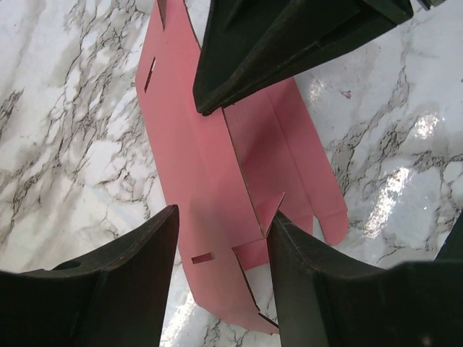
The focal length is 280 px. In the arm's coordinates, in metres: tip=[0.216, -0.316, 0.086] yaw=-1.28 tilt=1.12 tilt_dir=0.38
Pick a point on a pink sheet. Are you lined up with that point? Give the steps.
Pink sheet: at (228, 166)
Spot straight below the gripper: (221, 212)
Error right in the image ≈ 0.008 m
Error up in the image ≈ 0.017 m
Image right, in the arm's axes = (cos(yaw), sin(yaw)) = (cos(-1.28), sin(-1.28)) = (0.287, -0.958)
Image up, in the arm's axes = (-sin(yaw), cos(yaw)) = (0.958, 0.287)
Move = error right × image right + error up × image up = 0.008 × (0.287, -0.958) + 0.017 × (0.958, 0.287) = (0.019, -0.003) m
Target = tip + move = (0.216, -0.316) + (0.019, -0.003) = (0.235, -0.319) m
Length of the move = √(0.019² + (-0.003)²) = 0.019 m
Lined up (within 0.02 m)? 0.019 < 0.02, so yes
